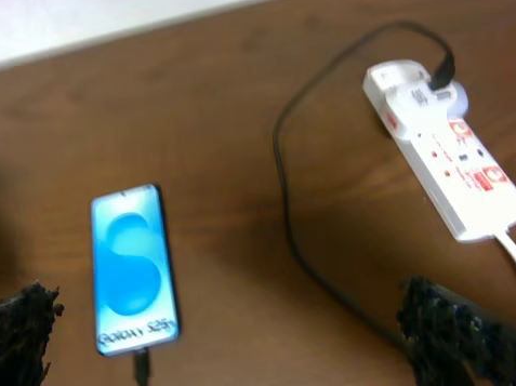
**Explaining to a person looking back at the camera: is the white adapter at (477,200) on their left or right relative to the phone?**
left

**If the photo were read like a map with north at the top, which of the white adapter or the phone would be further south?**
the phone

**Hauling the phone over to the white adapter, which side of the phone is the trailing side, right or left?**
left

